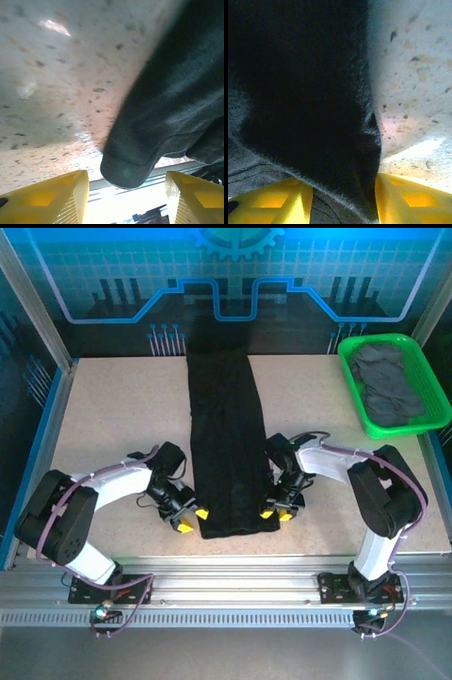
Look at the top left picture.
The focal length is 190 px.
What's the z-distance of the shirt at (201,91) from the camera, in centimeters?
7.9 centimeters.
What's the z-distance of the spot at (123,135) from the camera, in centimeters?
9.9 centimeters.
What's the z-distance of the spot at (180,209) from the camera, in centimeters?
6.8 centimeters.
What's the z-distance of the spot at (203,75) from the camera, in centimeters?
7.2 centimeters.
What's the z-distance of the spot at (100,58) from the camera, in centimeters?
6.2 centimeters.
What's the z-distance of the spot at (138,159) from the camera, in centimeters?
11.0 centimeters.
